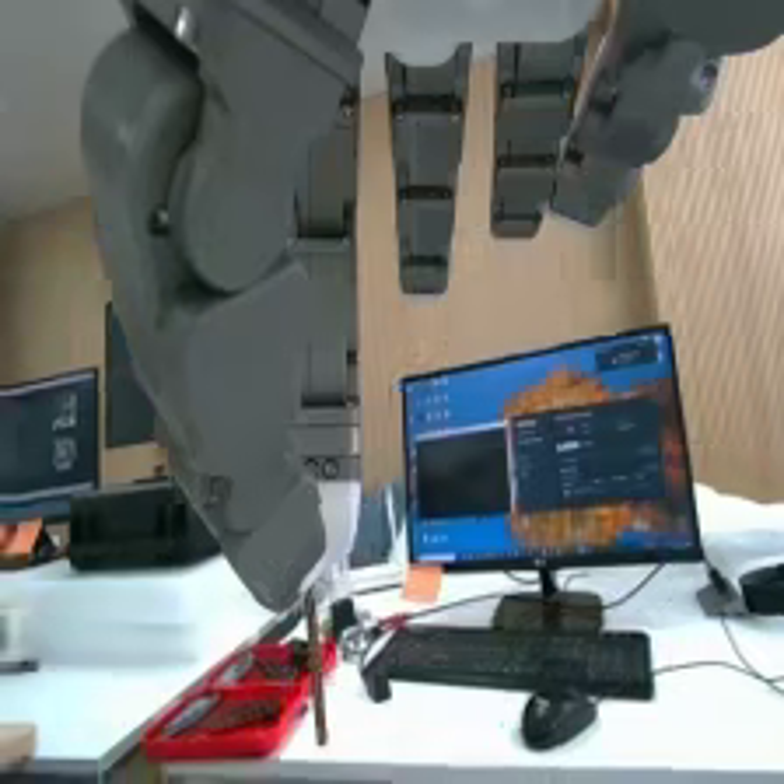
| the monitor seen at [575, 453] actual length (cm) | 52.2 |
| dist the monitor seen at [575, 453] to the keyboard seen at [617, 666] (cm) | 30.7 |
